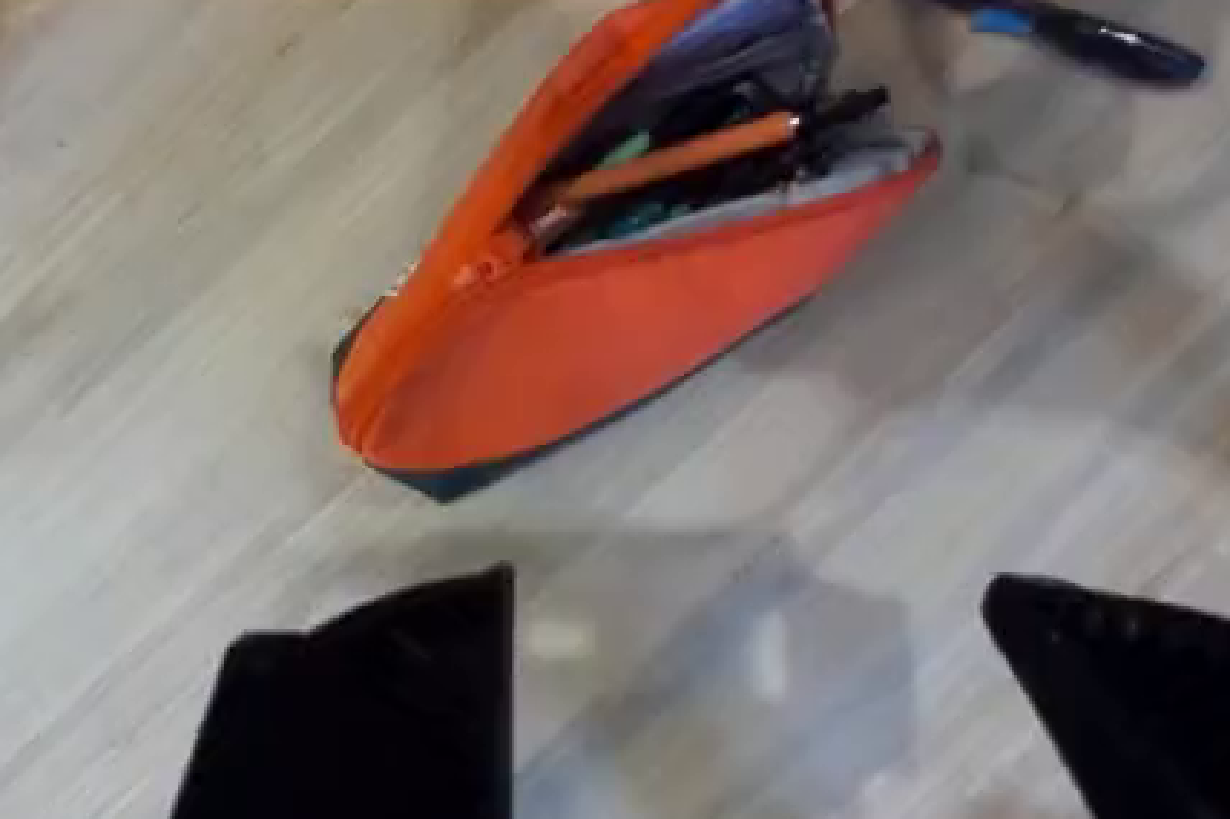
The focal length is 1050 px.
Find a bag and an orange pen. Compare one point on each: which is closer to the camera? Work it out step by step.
Bag: pixel (607, 288), depth ~ 34.0 cm
Orange pen: pixel (682, 153), depth ~ 37.7 cm
Depths: 34.0 < 37.7
Answer: bag
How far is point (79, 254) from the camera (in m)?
0.43
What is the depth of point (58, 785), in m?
0.41
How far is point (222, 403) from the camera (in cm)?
42.0
